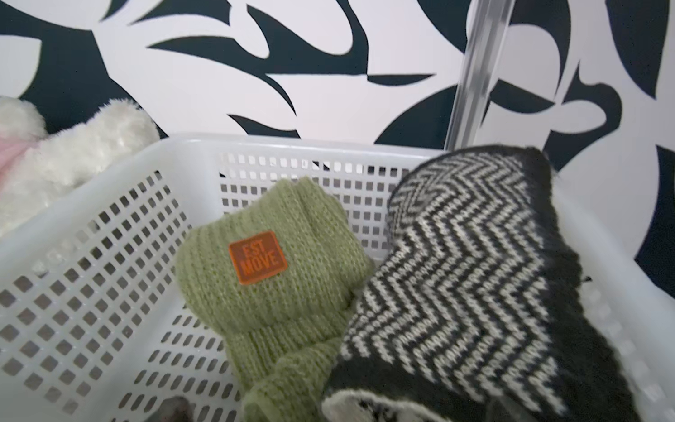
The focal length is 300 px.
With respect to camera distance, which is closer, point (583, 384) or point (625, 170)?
point (583, 384)

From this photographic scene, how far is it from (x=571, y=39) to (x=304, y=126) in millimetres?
323

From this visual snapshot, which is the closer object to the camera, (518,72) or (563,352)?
(563,352)

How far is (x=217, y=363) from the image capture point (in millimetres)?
228

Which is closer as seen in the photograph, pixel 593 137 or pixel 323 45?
pixel 593 137

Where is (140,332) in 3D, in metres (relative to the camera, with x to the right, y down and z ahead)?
(-0.160, 0.092, 0.248)

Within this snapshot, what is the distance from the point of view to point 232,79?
42.6cm

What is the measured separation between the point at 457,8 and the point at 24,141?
50.2cm

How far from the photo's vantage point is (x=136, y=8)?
383mm

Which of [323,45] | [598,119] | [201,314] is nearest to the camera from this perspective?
[201,314]

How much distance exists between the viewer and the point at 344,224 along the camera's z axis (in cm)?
23.8

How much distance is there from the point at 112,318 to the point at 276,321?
5.65 inches

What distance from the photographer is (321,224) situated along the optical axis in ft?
0.764

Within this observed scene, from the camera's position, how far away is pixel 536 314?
5.11 inches

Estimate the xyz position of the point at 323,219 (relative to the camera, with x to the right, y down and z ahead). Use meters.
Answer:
(-0.010, 0.007, 0.236)

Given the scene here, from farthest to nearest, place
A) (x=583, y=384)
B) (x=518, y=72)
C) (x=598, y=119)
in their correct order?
(x=518, y=72) > (x=598, y=119) > (x=583, y=384)

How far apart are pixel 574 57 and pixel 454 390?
0.325 m

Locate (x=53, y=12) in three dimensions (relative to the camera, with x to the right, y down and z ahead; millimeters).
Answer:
(-322, -208, 379)

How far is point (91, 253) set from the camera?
0.243m

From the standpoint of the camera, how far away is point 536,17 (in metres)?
0.325

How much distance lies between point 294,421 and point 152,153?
262mm

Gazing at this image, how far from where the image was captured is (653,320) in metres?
0.130

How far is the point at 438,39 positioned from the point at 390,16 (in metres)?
0.069
